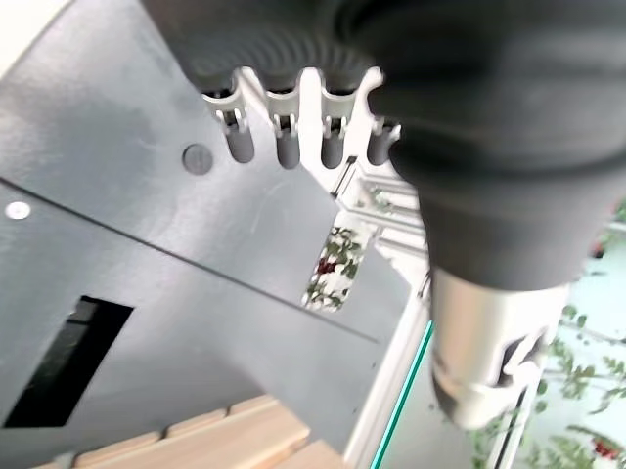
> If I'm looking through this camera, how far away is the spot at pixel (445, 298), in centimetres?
About 8.0 centimetres
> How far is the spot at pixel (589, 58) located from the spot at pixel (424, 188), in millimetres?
About 31 millimetres
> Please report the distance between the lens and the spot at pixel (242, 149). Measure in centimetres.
About 14.8 centimetres
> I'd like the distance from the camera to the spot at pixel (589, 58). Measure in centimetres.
About 4.1 centimetres
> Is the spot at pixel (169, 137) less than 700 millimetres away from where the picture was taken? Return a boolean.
True
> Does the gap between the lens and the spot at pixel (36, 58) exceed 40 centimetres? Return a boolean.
False
